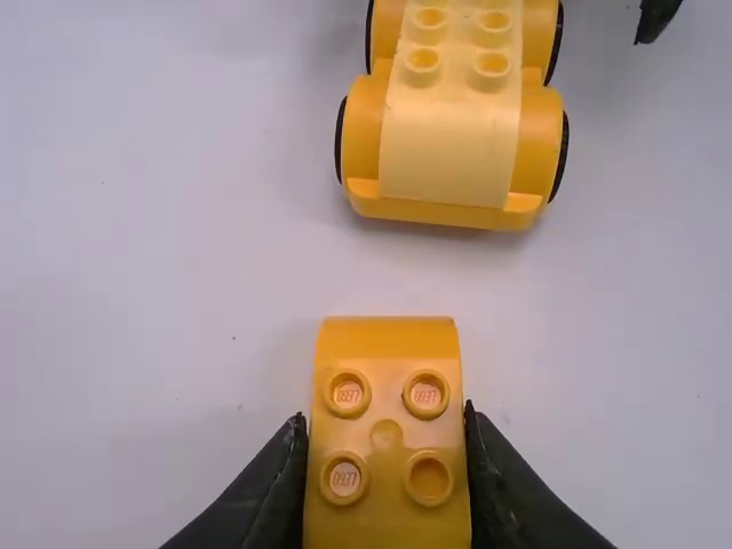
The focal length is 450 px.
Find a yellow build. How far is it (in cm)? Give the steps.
Position in the image: (453, 130)
Edges: (339, 115), (564, 115)
Apparent span = 564 - 339 = 225 px
Physical span: about 5.8 cm
Distance = focal length * physical span / apparent span = 450 * 5.8 / 225 = 11.6 cm
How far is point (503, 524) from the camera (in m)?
0.062
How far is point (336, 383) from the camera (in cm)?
9.6
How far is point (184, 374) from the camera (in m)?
0.120
